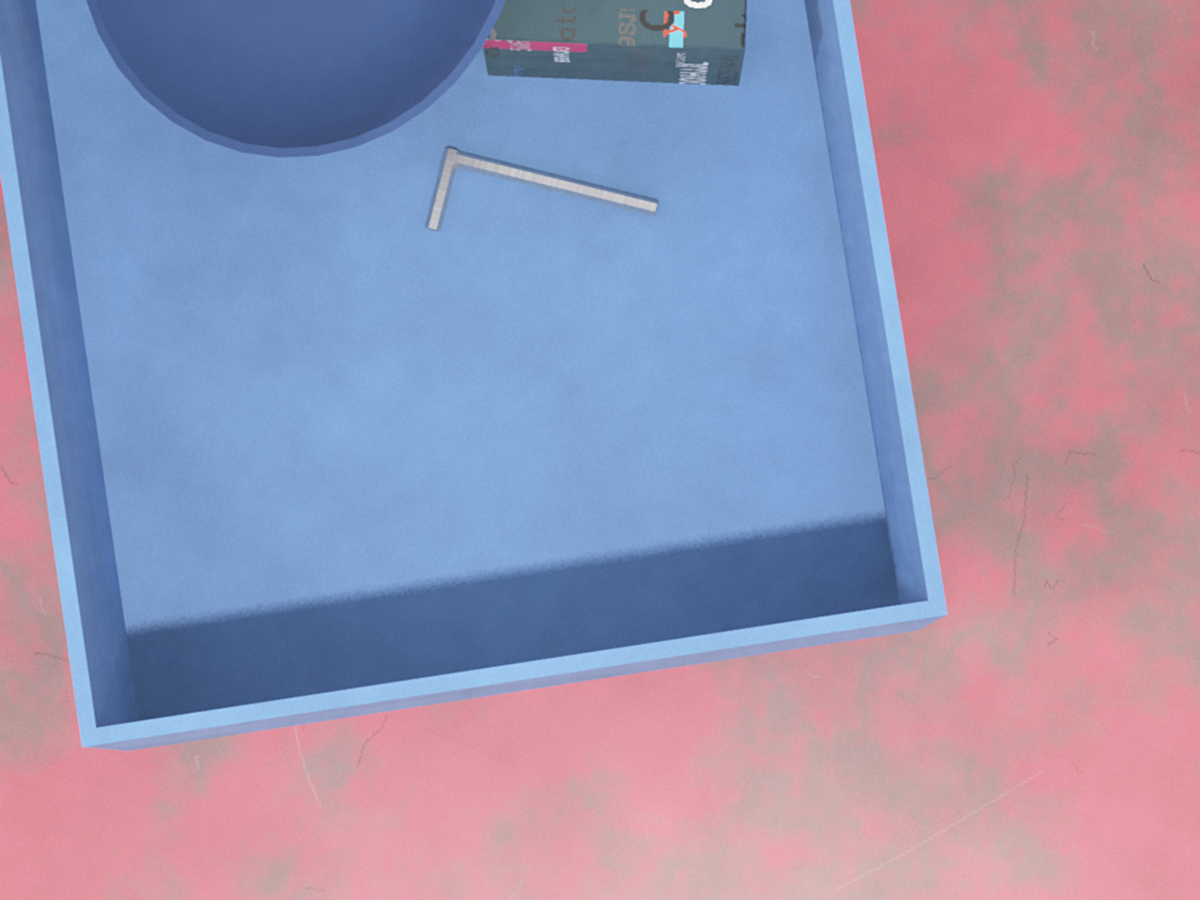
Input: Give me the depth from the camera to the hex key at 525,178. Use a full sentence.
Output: From the viewpoint of this photo, the hex key at 525,178 is 1.37 m away.
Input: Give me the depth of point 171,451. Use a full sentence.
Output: From the viewpoint of this photo, point 171,451 is 1.37 m away.
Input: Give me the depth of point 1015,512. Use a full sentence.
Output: From the viewpoint of this photo, point 1015,512 is 1.37 m away.
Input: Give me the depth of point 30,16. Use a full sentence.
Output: From the viewpoint of this photo, point 30,16 is 1.36 m away.
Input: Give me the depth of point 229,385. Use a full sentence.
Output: From the viewpoint of this photo, point 229,385 is 1.37 m away.
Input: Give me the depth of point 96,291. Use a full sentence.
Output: From the viewpoint of this photo, point 96,291 is 1.38 m away.
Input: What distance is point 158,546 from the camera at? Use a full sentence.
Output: The photo places point 158,546 at a depth of 1.37 m.
